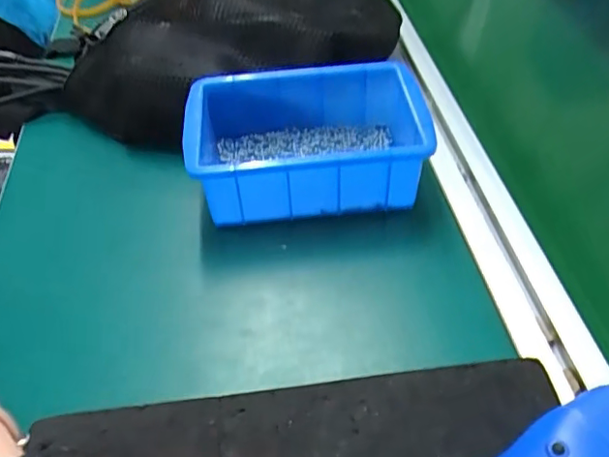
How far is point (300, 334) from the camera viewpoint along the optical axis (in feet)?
0.984

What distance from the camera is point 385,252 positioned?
339 millimetres

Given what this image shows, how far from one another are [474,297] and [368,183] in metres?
0.091

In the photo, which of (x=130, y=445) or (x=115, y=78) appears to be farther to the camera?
(x=115, y=78)

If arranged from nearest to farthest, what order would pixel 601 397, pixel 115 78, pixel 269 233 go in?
pixel 601 397, pixel 269 233, pixel 115 78

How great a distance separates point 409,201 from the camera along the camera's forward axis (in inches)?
14.30

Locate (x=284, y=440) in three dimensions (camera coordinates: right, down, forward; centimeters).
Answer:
(-0.9, 9.7, 25.7)

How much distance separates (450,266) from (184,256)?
163 mm

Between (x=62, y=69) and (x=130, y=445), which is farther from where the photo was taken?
(x=62, y=69)

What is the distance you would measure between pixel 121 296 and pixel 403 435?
0.596 feet

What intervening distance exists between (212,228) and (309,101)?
12.2 cm

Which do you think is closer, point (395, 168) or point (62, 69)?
point (395, 168)

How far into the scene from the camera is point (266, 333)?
30.4cm

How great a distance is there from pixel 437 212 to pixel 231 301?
13.6 cm

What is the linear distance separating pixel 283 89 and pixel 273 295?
5.89 inches

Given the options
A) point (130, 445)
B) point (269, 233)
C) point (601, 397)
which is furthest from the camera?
point (269, 233)

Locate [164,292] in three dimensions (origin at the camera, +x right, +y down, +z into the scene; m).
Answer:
(-0.084, 0.039, 0.335)

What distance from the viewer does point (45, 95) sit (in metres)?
0.432

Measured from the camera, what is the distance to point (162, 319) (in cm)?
31.7

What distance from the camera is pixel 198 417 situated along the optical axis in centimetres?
26.2

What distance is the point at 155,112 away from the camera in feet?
1.312

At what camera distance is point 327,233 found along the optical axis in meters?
0.353

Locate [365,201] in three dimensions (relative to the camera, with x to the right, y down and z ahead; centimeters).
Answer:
(3.9, -1.7, 35.6)
